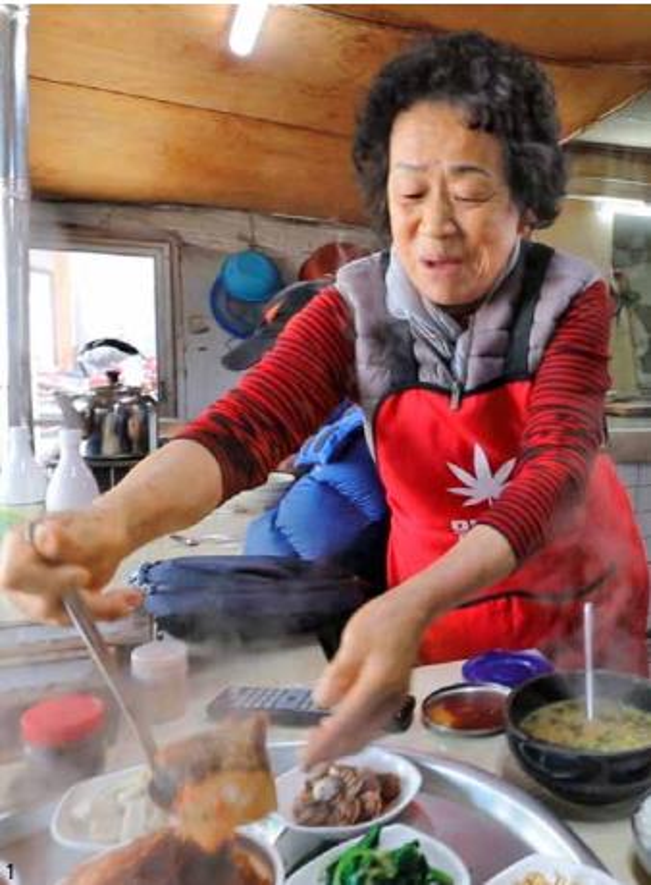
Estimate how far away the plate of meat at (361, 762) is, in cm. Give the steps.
Edges: (277, 814), (422, 776)
True size ≈ 15.1 cm
Apparent size = √((422 - 277)² + (814 - 776)²) = 150 px
Focal length ≈ 760 px
Depth = focal length × true size / apparent size = 760 × 15.1 / 150 = 76.5 cm
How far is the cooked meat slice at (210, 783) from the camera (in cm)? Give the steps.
Edges: (191, 734), (216, 849)
True size ≈ 10.7 cm
Apparent size = √((216 - 191)² + (849 - 734)²) = 118 px
Depth = focal length × true size / apparent size = 760 × 10.7 / 118 = 68.9 cm
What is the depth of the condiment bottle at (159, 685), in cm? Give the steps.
Edges: (160, 638), (160, 723)
True size ≈ 10.7 cm
Apparent size = 723 - 638 = 85 px
Depth = focal length × true size / apparent size = 760 × 10.7 / 85 = 95.7 cm
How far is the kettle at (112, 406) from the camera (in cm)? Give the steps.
Edges: (106, 337), (106, 460)
True size ≈ 34.2 cm
Apparent size = 460 - 337 = 123 px
Depth = focal length × true size / apparent size = 760 × 34.2 / 123 = 211.3 cm
